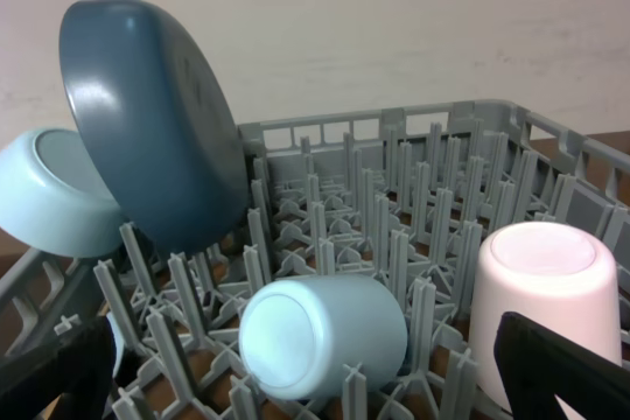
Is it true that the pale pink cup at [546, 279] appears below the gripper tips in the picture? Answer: No.
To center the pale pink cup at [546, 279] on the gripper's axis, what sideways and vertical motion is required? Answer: 11.0 centimetres to the right, 2.9 centimetres down.
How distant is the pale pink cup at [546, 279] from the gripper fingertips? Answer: 13.4 centimetres.
